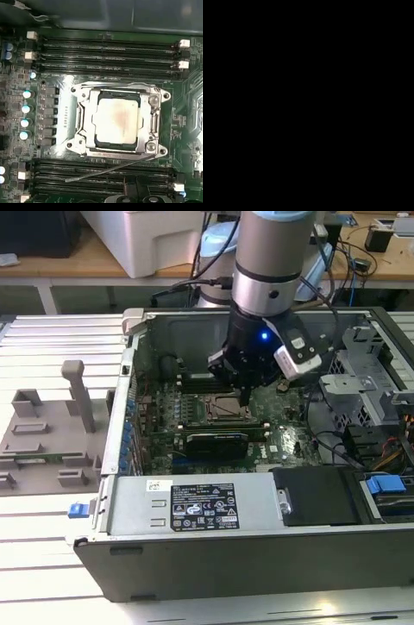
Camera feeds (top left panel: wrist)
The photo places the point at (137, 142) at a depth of 218 mm.
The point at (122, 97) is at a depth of 222 mm.
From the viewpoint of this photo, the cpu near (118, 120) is 218 mm away.
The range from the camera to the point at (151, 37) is 222 mm.
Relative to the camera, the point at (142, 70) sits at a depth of 223 mm.
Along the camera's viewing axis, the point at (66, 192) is 228 mm out.
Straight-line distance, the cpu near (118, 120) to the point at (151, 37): 91 mm.
